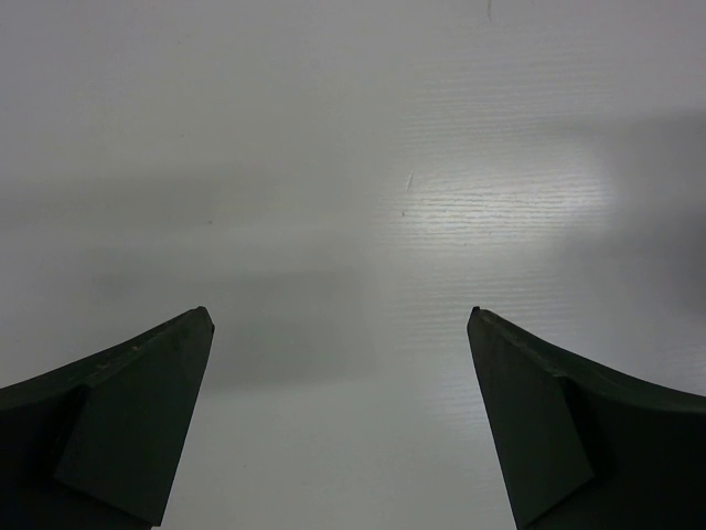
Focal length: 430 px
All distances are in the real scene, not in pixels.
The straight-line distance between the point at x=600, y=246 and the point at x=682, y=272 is 60 millimetres.
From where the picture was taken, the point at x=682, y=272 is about 283 millimetres away.
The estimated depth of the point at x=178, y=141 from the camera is 257 millimetres.
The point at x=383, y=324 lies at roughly 275 millimetres from the camera.
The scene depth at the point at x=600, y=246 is 278 millimetres.
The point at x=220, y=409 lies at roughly 275 millimetres from the camera.
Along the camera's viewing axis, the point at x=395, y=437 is 284 millimetres out.
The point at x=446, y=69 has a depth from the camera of 261 millimetres.
